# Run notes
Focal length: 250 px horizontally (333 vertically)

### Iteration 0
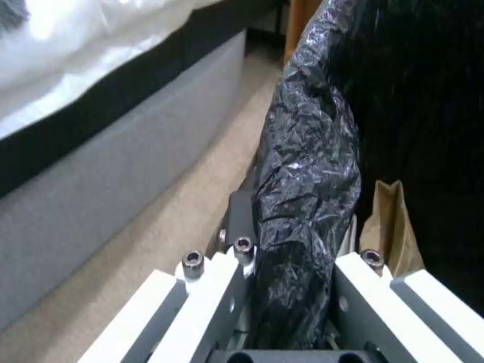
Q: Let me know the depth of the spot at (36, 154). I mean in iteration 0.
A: Approx. 34.4 cm.
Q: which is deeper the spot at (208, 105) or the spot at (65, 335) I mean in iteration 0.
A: The spot at (208, 105).

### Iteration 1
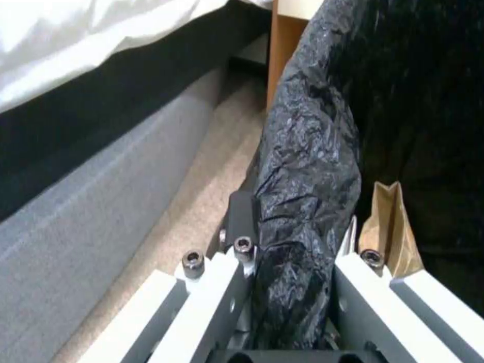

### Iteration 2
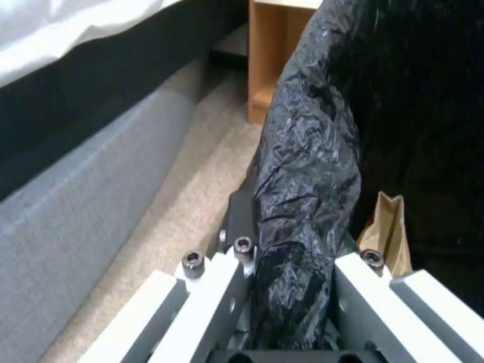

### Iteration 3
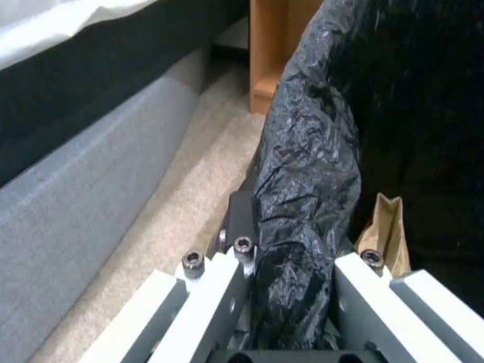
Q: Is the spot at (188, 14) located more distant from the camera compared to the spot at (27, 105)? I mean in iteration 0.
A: Yes.
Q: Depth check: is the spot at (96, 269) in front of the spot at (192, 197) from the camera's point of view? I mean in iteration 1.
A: Yes.
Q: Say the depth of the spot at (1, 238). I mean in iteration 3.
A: Approx. 32.7 cm.
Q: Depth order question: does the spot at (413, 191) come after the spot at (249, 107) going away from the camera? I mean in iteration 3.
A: No.
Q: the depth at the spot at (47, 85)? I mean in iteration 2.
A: Approx. 33.6 cm.
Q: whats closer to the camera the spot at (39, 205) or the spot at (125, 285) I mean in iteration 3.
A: The spot at (39, 205).
